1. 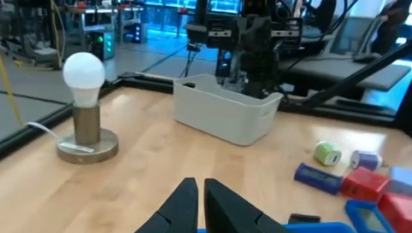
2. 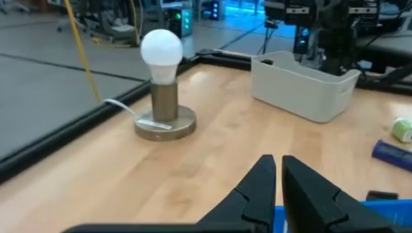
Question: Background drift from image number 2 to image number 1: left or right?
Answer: left

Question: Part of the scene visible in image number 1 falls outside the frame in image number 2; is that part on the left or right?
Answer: right

